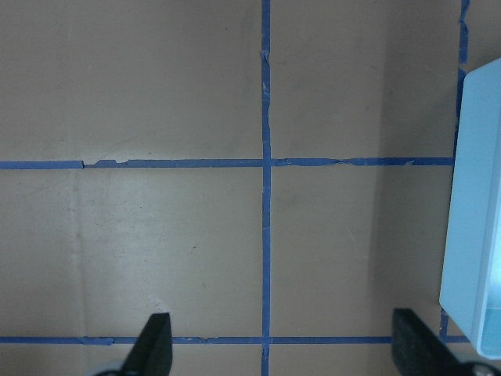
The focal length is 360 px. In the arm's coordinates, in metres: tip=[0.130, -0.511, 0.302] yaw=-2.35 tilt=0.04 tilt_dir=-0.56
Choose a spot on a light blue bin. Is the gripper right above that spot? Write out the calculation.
Light blue bin: at (470, 293)
Going straight down, the gripper lands at: (264, 216)
Offset right in the image ≈ 0.224 m
Offset up in the image ≈ -0.080 m
Image right, in the arm's axes = (cos(yaw), sin(yaw)) = (cos(-2.35), sin(-2.35)) = (-0.703, -0.711)
Image up, in the arm's axes = (-sin(yaw), cos(yaw)) = (0.711, -0.703)
Move = offset right × image right + offset up × image up = 0.224 × (-0.703, -0.711) + (-0.080) × (0.711, -0.703) = (-0.214, -0.103) m
Goal = tip + move = (0.130, -0.511) + (-0.214, -0.103) = (-0.084, -0.614) m
Distance to move = √((-0.214)² + (-0.103)²) = 0.237 m
Lined up (within 0.02 m)? 0.237 ≥ 0.02, so no
